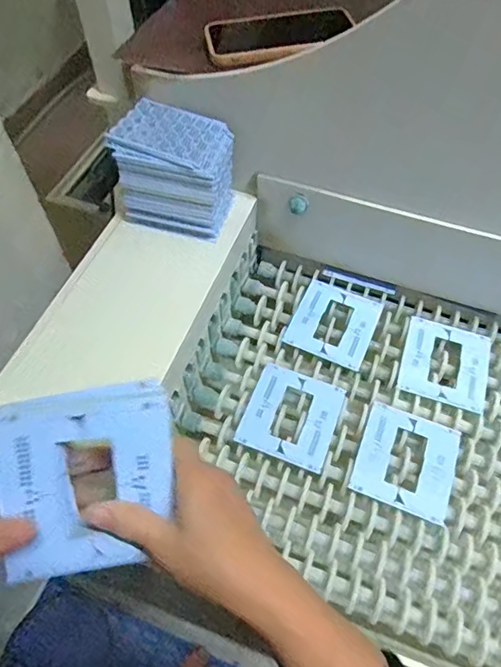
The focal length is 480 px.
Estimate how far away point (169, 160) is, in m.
0.505
